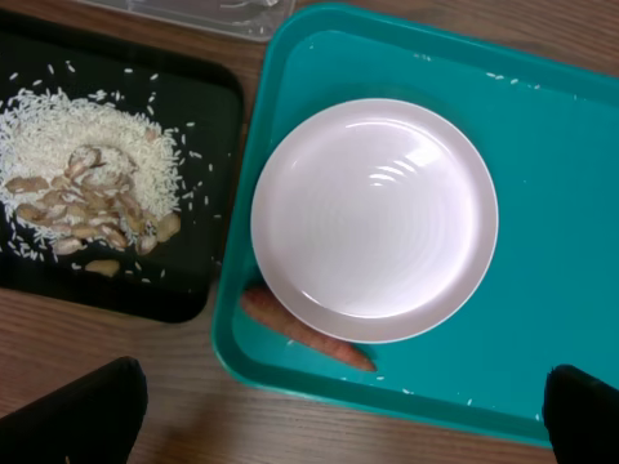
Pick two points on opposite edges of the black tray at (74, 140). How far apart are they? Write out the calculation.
Real span ≈ 20.6 cm
Opposite edges: (42, 294), (97, 35)
Span in pixels = √((97 - 42)² + (294 - 35)²) = 265 px
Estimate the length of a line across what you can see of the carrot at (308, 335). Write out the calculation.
Real span ≈ 11.1 cm
Opposite edges: (243, 292), (356, 368)
Span in pixels = √((356 - 243)² + (368 - 292)²) = 136 px
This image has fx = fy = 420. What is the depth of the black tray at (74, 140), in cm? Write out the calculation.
Distance = focal length · real span / span in pixels = 420 · 20.6 / 265 = 32.6 cm
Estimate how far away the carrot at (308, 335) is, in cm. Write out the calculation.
Distance = focal length · real span / span in pixels = 420 · 11.1 / 136 = 34.3 cm
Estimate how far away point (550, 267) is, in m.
0.349
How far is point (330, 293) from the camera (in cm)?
34.1
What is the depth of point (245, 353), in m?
0.354
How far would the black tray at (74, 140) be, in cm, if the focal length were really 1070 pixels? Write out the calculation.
Distance = focal length · real span / span in pixels = 1070 · 20.6 / 265 = 83.2 cm
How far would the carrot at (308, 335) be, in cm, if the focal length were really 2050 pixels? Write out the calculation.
Distance = focal length · real span / span in pixels = 2050 · 11.1 / 136 = 167.3 cm
